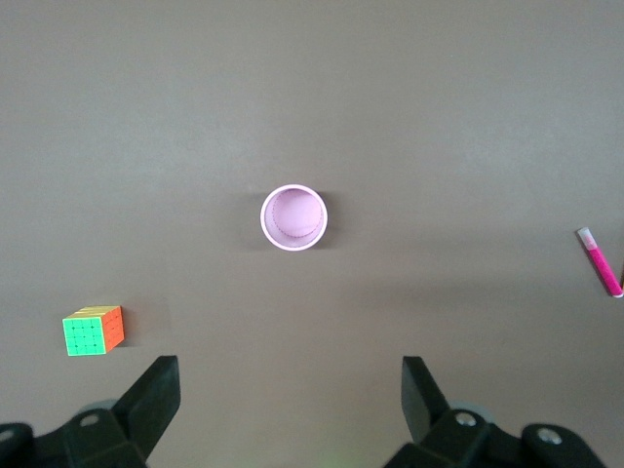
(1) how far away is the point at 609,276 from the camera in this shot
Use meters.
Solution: 0.611 m
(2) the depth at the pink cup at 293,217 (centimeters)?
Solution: 60.2 cm
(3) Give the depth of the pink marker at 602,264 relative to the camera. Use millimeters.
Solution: 609 mm
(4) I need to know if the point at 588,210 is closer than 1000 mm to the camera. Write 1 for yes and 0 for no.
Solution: 1
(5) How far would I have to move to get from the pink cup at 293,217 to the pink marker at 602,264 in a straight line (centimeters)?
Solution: 50.6 cm
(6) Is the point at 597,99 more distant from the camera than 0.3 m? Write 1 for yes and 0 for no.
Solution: 1
